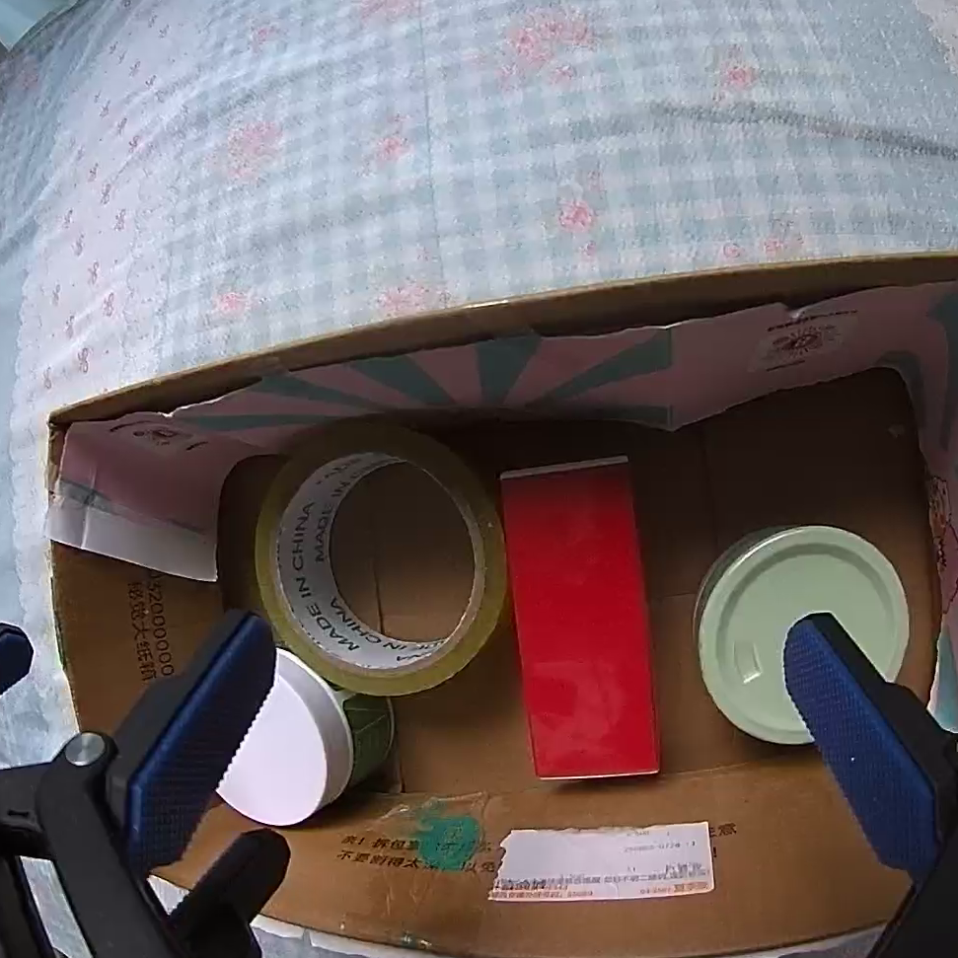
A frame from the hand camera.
If the tape roll stays put, which way does the pale green lid go to reach it, right or left?
left

Is the red box at (584, 623) wider than 0.97 inches across?
yes

Toward the tape roll: must the red box at (584, 623) shift left or right in the frame?
left

Compared to the red box at (584, 623), does the white-lidded jar lie to the left or the right in this wrist-camera image?
left

Is the tape roll down or up from the white-lidded jar as it appears in the image?
up

